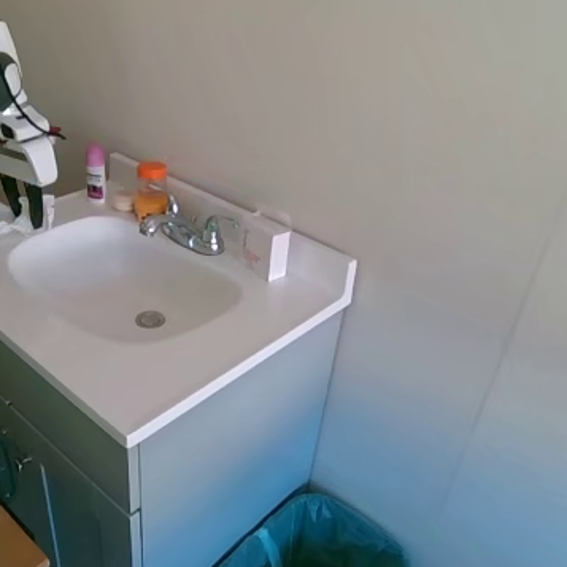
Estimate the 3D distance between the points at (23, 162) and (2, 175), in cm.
10.9
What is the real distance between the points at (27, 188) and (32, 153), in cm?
9.0
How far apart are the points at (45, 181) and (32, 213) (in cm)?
9.5
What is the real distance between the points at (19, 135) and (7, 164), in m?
0.106
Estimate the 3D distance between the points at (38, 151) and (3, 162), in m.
0.109
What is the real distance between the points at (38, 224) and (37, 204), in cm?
4.2
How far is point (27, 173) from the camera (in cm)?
104.7
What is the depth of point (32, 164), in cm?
101.6
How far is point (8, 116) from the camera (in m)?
1.016
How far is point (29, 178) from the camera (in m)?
1.050
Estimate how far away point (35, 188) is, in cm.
108.4
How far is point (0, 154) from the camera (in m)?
1.087
